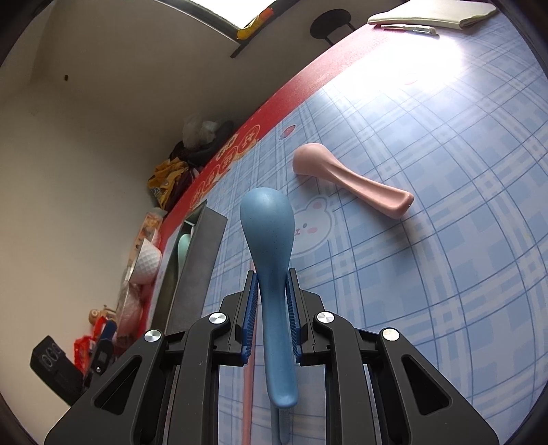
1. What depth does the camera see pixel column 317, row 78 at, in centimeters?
29.6 centimeters
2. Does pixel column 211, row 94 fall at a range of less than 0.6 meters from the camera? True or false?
false
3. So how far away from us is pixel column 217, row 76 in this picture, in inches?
37.2 inches
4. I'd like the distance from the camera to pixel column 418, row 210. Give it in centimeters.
9.7 centimeters
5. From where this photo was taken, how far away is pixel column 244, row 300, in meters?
0.093 meters
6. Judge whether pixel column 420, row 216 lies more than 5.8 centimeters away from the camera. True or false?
true
